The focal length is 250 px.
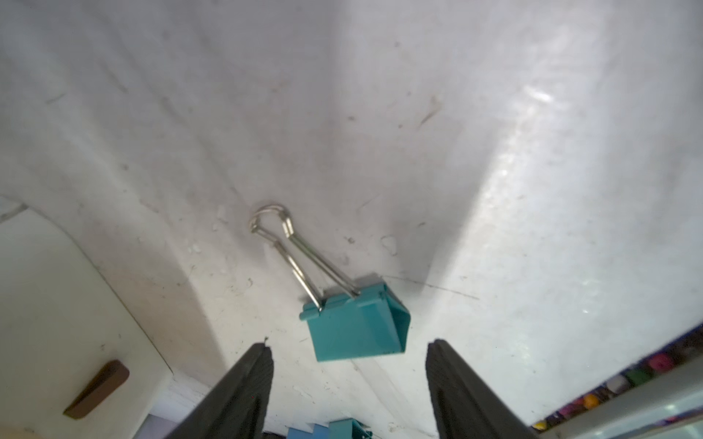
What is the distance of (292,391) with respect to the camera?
0.239 m

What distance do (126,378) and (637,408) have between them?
1.166 ft

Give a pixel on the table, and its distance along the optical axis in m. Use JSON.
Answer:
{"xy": [381, 113], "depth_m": 0.068}

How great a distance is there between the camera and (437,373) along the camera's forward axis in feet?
0.294

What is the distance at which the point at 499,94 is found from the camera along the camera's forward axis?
5.9 centimetres

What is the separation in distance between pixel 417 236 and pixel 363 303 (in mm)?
40

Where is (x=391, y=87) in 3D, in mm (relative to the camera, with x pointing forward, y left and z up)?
(64, -11, 31)

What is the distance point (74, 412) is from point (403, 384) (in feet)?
0.769

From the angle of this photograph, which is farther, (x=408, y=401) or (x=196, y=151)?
(x=408, y=401)

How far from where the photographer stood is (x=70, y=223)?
0.469 feet

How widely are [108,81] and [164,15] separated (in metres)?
0.035

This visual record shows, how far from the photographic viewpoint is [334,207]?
3.60 inches

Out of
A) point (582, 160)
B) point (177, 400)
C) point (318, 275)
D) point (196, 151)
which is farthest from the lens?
point (177, 400)

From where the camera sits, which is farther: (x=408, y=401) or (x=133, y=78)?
(x=408, y=401)

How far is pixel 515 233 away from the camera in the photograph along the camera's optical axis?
0.081 metres

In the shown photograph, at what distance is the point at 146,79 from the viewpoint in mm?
78

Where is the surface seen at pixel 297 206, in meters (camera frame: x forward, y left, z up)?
(0.095, 0.019, 0.003)

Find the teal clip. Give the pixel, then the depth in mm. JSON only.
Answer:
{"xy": [355, 323], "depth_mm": 114}

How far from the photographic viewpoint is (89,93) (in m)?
0.086
